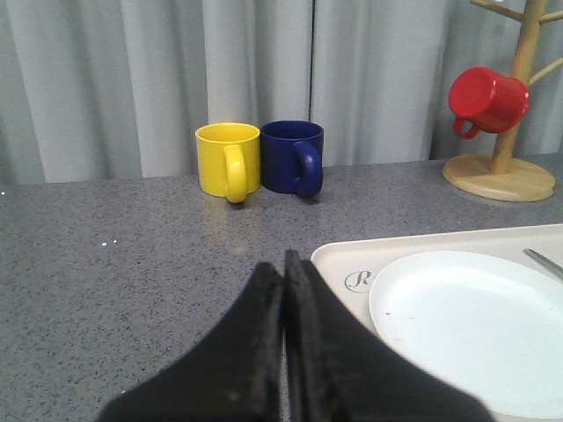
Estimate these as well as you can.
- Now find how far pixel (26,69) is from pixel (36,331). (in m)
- 0.363 m
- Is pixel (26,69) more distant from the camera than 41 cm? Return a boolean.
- true
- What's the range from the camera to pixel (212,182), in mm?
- 587 mm
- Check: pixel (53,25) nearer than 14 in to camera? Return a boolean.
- false
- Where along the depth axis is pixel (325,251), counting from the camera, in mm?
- 456 mm
